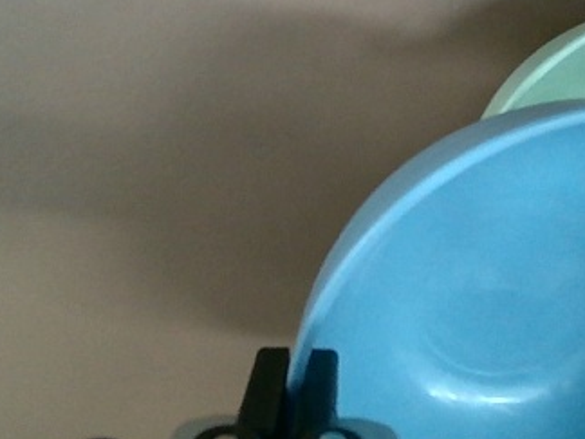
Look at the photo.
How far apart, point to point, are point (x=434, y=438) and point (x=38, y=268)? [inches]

7 in

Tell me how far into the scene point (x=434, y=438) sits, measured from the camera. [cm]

19 cm.

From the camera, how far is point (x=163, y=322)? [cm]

It's 30 cm away.

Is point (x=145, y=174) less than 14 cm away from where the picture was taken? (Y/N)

N

